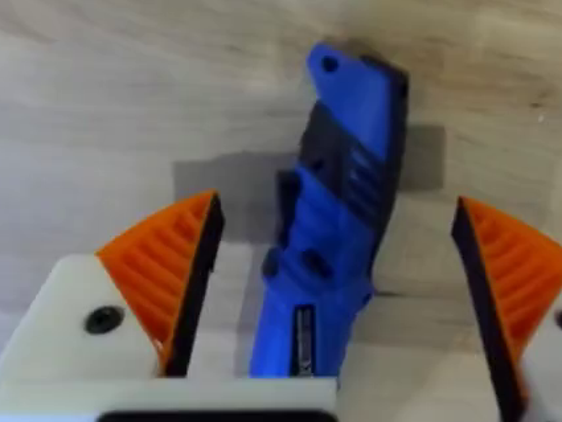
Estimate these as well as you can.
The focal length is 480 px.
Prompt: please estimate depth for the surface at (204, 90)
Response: 9.0 in.

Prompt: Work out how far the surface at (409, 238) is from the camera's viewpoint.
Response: Approximately 10.1 in.

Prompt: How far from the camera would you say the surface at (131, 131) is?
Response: Maybe 9.3 in.

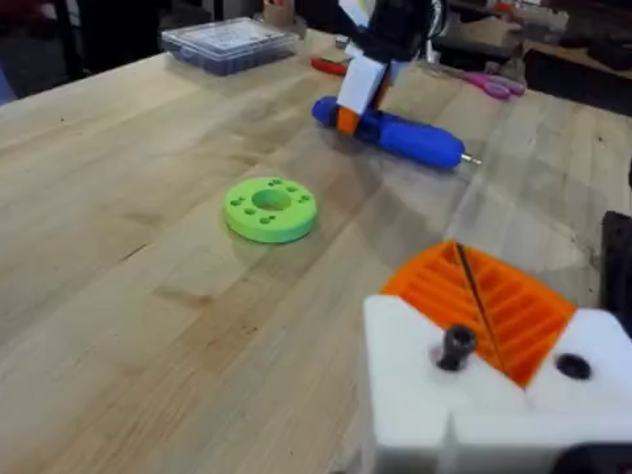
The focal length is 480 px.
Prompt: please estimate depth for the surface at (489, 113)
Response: 30.1 in.

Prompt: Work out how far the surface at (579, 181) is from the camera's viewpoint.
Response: Approximately 24.1 in.

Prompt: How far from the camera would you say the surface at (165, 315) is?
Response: Maybe 14.4 in.

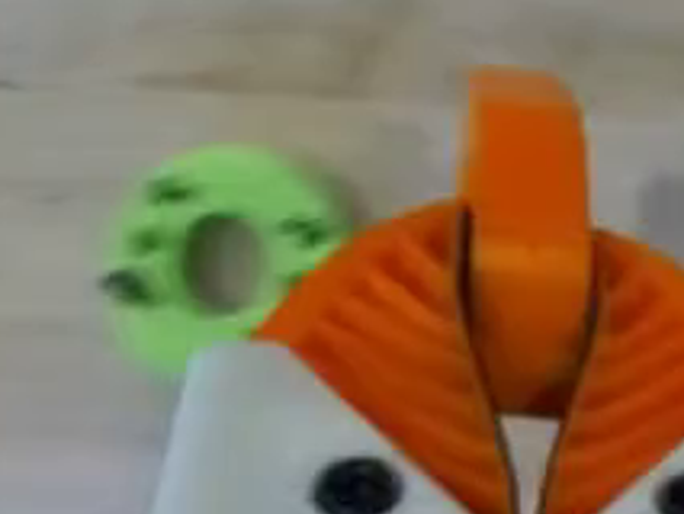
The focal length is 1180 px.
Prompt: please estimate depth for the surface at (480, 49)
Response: 17.1 in.

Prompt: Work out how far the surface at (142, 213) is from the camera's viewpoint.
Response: Approximately 17.3 in.

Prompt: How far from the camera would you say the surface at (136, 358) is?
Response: Maybe 17.9 in.

